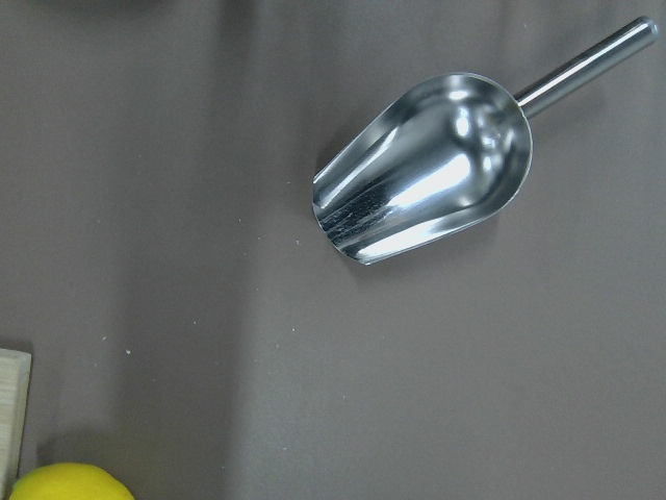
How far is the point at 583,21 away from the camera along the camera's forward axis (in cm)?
34.6

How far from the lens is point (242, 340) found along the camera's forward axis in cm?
34.7

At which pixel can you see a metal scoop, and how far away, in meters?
[426,194], 0.325 meters

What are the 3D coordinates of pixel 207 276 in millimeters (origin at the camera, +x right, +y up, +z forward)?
(-91, -20, 345)

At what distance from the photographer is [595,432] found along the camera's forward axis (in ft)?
1.168

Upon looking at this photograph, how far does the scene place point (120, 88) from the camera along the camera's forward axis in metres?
0.339

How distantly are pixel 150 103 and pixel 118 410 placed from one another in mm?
220

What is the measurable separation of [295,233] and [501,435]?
21.2 cm

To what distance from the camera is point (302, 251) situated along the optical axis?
13.62 inches

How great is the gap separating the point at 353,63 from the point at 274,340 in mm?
206

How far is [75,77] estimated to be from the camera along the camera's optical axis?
13.29 inches

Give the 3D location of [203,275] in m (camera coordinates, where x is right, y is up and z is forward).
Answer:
(-0.094, -0.019, 0.345)

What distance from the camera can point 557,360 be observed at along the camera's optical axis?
354 mm

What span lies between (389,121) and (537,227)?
0.135 meters

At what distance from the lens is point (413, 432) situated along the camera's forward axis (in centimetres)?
35.2
